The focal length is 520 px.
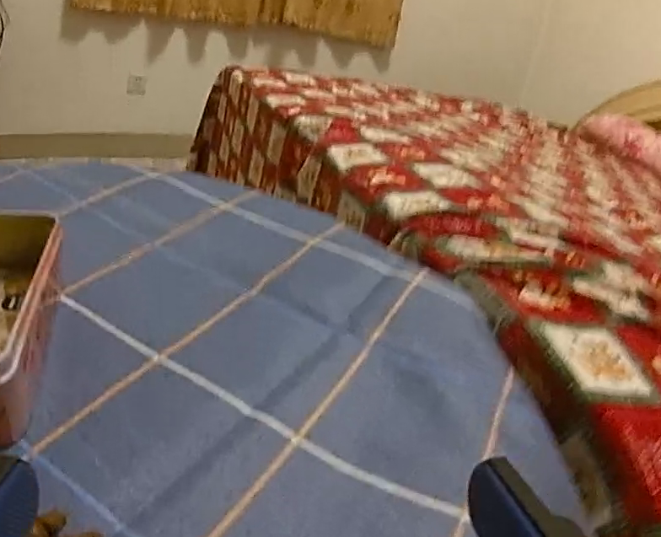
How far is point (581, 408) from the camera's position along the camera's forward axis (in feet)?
1.139

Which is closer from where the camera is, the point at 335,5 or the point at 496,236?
the point at 496,236

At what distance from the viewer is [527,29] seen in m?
2.718

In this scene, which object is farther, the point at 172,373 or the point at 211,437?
the point at 172,373

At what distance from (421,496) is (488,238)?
36.9cm

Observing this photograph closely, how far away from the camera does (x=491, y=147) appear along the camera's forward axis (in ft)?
3.648

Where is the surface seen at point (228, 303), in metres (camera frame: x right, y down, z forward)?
(-0.067, 0.023, 0.336)

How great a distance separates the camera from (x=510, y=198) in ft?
2.272

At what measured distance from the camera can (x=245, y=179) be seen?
1.197 metres

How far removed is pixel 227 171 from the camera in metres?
1.369

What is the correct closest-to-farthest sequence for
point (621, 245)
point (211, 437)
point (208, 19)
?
point (211, 437), point (621, 245), point (208, 19)

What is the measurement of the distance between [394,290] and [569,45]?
9.324 feet

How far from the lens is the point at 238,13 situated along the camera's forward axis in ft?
6.853

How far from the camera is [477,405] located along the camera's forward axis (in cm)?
28.7

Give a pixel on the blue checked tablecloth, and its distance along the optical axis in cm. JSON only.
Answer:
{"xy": [265, 381], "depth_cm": 27.7}

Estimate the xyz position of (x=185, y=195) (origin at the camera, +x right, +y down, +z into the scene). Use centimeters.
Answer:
(-13.2, -6.9, 45.8)

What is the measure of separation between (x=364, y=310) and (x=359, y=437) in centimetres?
11.7

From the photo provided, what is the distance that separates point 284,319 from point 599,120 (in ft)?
6.897
